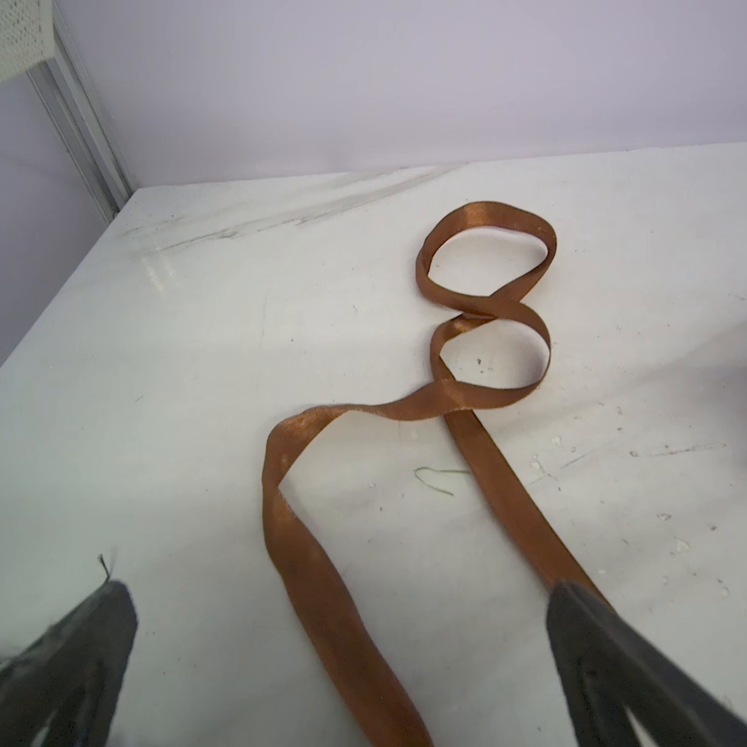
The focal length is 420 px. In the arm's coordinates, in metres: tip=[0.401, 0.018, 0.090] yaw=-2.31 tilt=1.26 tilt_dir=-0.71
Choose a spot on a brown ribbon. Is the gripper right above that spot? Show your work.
Brown ribbon: at (309, 555)
Where the gripper would land: (372, 676)
Error right in the image: about -0.022 m
Error up in the image: about 0.038 m
Image right, in the arm's axes = (cos(yaw), sin(yaw)) = (cos(-2.31), sin(-2.31)) = (-0.674, -0.739)
Image up, in the arm's axes = (-sin(yaw), cos(yaw)) = (0.739, -0.674)
Move = error right * image right + error up * image up = -0.022 * (-0.674, -0.739) + 0.038 * (0.739, -0.674) = (0.043, -0.009) m
New position = tip + move = (0.401, 0.018) + (0.043, -0.009) = (0.444, 0.009) m
Distance to move = sqrt(0.043^2 + (-0.009)^2) = 0.044 m
Lined up (within 0.02 m)? 0.044 >= 0.02, so no
